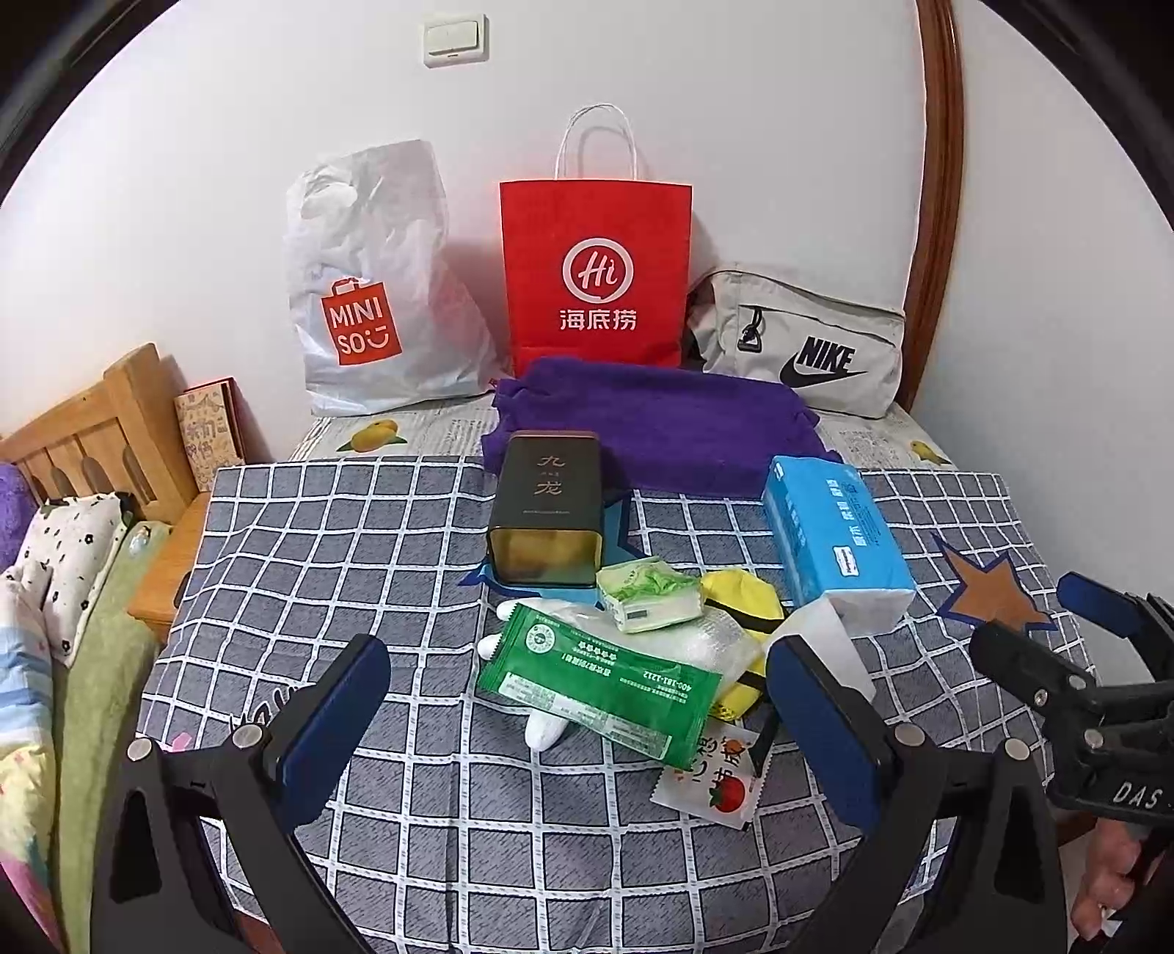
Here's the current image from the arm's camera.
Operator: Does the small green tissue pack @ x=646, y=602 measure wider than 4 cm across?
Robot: Yes
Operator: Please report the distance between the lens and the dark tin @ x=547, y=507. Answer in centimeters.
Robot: Approximately 30.9 cm
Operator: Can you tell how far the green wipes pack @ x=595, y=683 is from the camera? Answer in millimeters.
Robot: Approximately 232 mm
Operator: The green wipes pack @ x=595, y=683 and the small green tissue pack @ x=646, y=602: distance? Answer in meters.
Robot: Approximately 0.055 m
